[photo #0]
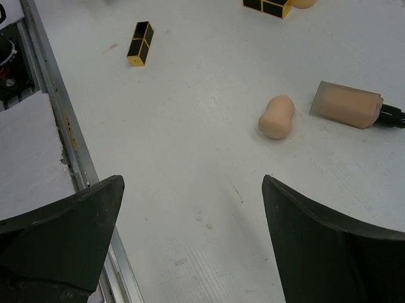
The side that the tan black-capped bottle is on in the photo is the right.
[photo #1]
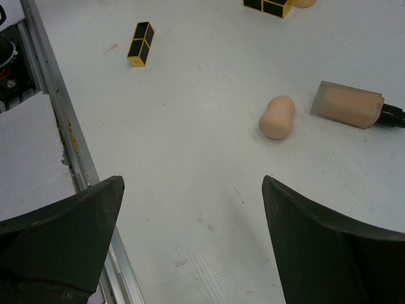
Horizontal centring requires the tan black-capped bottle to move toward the left.
